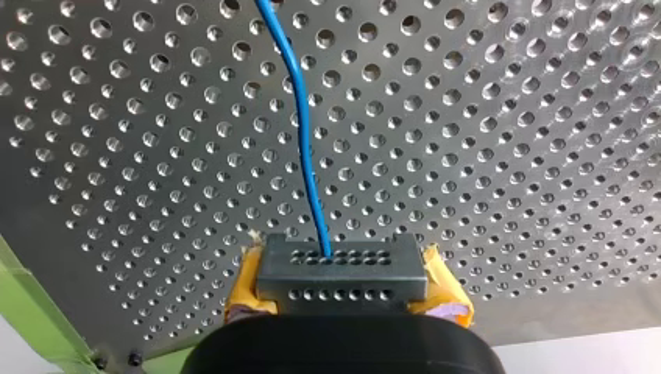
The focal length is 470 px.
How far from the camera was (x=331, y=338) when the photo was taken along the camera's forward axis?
3.18 inches

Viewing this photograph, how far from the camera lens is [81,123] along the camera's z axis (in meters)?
0.245

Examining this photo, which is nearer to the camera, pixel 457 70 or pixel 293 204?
pixel 457 70

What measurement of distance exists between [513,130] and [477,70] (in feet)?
0.145

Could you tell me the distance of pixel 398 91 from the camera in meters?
0.241

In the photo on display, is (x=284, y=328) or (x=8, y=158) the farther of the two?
(x=8, y=158)

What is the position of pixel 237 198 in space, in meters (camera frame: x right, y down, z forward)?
(-0.057, -0.001, 0.281)

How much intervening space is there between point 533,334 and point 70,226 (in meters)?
0.353

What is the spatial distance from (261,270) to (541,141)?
20.7 cm

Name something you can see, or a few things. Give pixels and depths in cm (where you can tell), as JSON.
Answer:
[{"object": "grey connector", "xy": [342, 268], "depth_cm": 11.5}, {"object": "blue cable", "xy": [303, 141]}]

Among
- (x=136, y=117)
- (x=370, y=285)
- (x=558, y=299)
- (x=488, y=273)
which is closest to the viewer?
(x=370, y=285)

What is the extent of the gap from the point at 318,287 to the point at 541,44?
0.184m

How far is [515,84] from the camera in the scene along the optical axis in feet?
0.791

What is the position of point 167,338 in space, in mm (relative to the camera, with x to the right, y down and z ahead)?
(-129, 109, 369)

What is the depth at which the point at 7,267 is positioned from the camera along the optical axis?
31.0cm

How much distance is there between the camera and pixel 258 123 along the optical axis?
25.2 centimetres

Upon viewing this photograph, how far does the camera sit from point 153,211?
0.285m

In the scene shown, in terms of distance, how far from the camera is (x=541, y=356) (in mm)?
410
